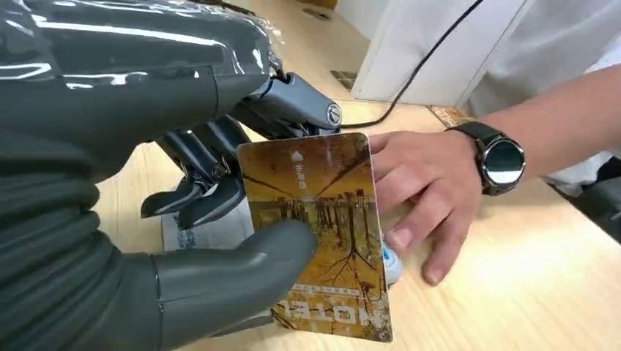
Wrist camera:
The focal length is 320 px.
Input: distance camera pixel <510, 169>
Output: Close to 27.7 centimeters.
